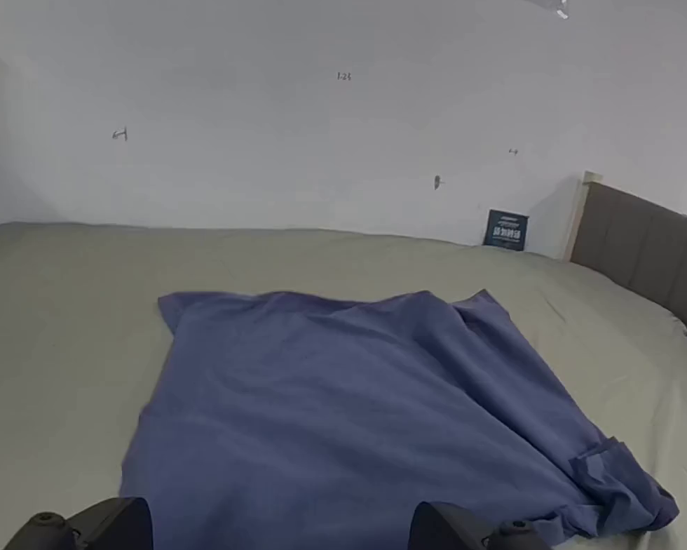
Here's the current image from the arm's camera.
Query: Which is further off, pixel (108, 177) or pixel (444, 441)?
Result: Pixel (108, 177).
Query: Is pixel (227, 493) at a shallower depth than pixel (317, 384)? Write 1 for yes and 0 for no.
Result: 1
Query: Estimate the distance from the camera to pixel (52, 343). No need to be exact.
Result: 0.45 m.
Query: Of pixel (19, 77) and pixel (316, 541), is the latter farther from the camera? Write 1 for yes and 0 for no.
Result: 0
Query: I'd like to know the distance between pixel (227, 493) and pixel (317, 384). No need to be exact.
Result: 0.18 m.
